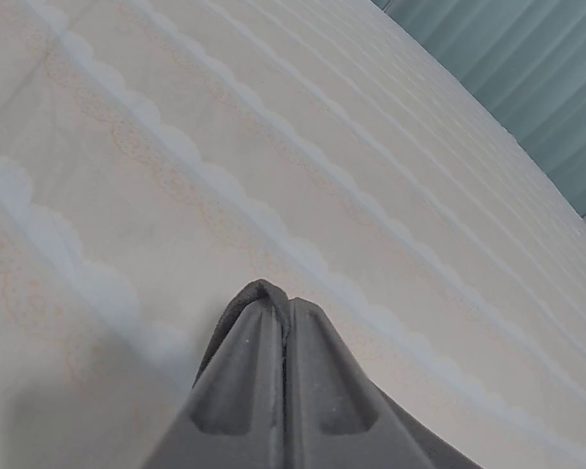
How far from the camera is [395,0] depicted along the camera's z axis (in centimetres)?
103.0

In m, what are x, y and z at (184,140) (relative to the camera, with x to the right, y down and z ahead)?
(-0.057, -0.047, 0.162)

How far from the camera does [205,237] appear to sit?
14.5cm

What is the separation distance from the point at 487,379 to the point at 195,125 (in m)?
0.249

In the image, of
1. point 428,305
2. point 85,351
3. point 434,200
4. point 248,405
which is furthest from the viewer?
point 434,200

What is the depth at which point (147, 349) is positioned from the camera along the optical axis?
111mm

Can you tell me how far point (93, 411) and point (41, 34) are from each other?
181 millimetres

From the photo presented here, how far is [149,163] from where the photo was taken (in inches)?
5.65

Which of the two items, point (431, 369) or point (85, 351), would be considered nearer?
point (85, 351)

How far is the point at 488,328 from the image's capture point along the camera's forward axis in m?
0.242

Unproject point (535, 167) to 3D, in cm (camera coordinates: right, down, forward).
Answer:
(75.6, -16.4, 89.0)

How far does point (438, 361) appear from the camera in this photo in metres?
0.193

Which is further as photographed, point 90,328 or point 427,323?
point 427,323

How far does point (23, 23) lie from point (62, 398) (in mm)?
184

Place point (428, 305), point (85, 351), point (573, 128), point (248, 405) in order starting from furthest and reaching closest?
1. point (573, 128)
2. point (428, 305)
3. point (85, 351)
4. point (248, 405)

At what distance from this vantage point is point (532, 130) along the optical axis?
3.747ft

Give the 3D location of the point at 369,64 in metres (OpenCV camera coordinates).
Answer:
(0.112, -0.235, 0.422)

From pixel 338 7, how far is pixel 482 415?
64.1cm

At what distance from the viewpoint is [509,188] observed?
1.665 ft

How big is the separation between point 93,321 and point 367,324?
0.417 feet

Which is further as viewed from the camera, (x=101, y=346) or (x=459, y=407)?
(x=459, y=407)

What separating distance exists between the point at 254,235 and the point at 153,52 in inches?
5.22

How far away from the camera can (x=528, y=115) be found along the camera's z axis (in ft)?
3.650
